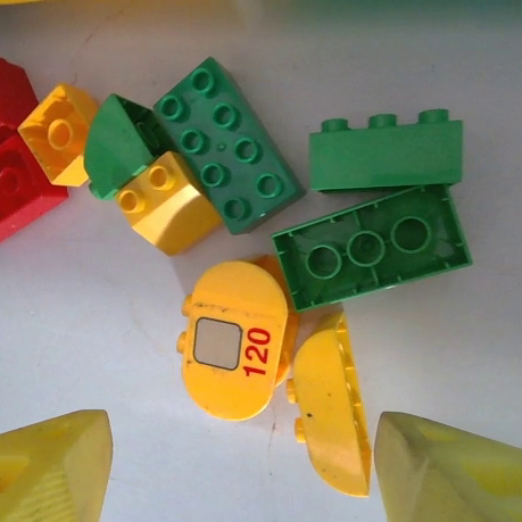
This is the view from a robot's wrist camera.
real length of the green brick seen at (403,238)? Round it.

Roughly 0.06 metres.

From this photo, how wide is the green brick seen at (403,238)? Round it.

Roughly 0.03 metres.

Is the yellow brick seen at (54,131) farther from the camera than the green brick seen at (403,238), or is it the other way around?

The yellow brick.

